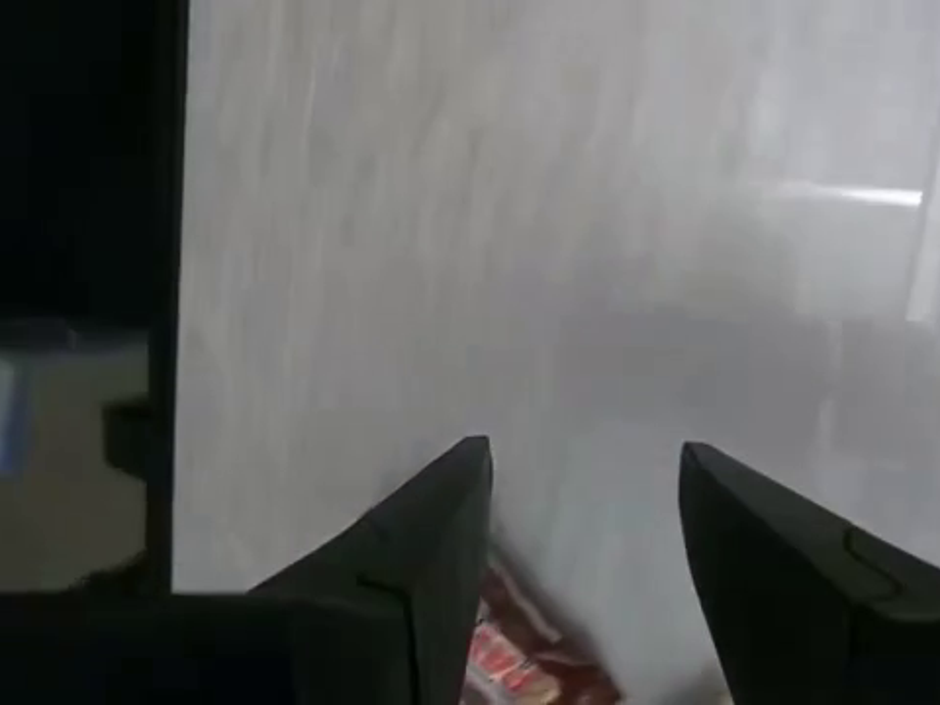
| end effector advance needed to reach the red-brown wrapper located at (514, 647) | 48 mm. |
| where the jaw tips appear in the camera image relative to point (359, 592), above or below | Above. |
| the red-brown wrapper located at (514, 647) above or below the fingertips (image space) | Below. |
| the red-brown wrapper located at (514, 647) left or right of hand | Left. |
